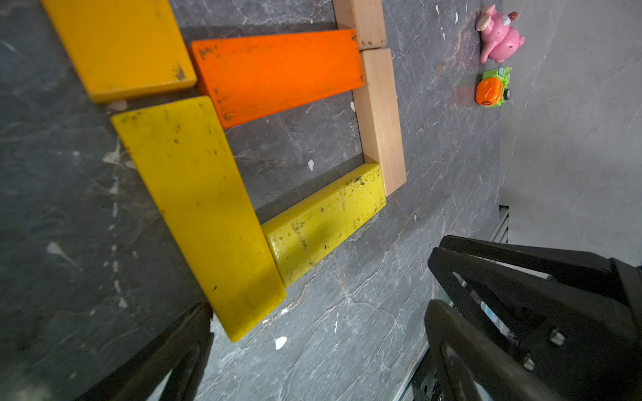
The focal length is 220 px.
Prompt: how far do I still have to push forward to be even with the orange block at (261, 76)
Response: 4.2 centimeters

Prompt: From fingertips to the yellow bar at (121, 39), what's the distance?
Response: 11.2 centimeters

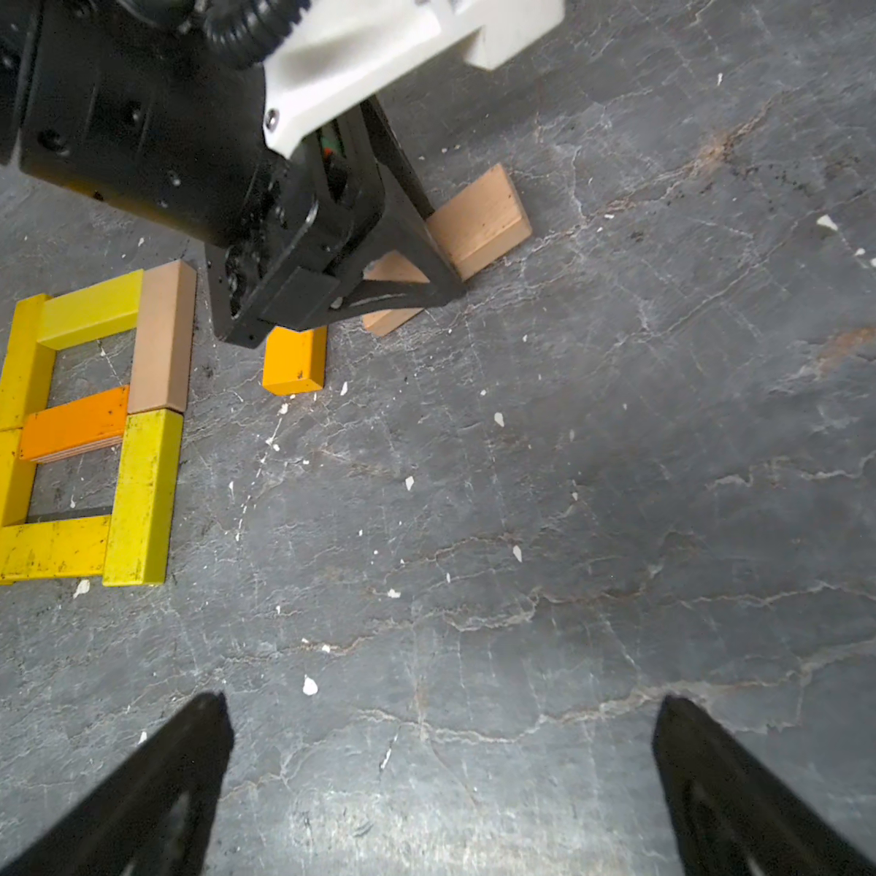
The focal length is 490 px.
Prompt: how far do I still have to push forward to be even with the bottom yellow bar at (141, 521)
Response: 15.3 centimeters

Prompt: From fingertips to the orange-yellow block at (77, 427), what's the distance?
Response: 30.8 centimeters

